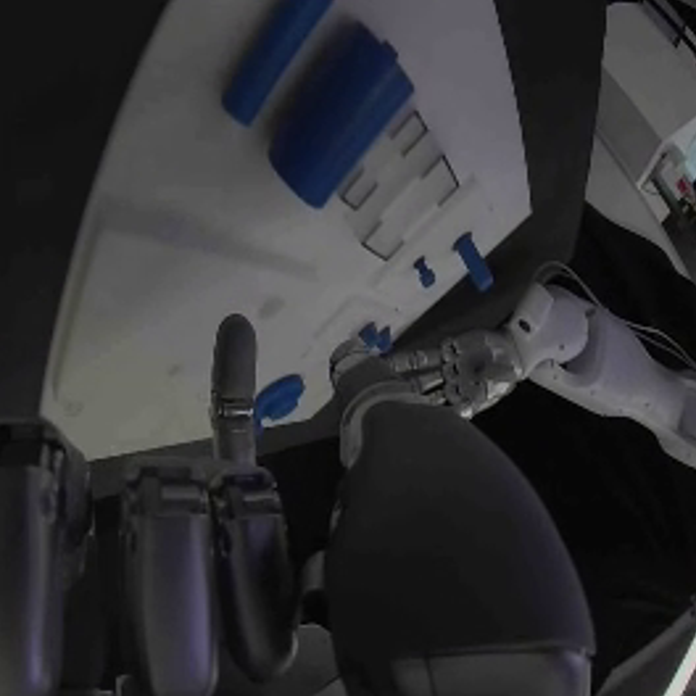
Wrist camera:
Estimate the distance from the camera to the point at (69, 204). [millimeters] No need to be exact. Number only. 115
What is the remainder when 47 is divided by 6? The remainder is 5
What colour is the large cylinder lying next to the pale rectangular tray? The large cylinder is blue.
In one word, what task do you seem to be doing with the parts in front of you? Assembly
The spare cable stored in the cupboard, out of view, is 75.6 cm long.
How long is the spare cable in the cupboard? The spare cable is 75.6 cm long.
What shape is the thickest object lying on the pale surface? It is shaped like a cylinder.
